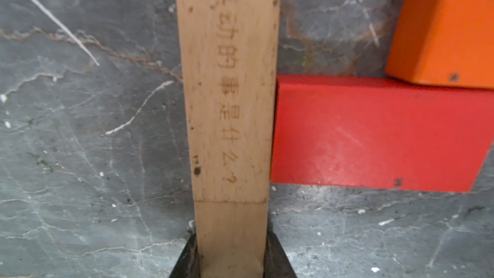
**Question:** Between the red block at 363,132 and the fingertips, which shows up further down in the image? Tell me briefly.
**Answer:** The fingertips are further down in the image.

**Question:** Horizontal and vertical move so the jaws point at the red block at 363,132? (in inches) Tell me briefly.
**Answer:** Slide 1 inch right and 2 inches up.

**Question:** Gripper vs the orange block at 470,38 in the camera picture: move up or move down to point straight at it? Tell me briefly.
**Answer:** Shift up, then it points at the orange block at 470,38.

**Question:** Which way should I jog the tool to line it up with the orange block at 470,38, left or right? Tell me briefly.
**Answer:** Right, no doubt.

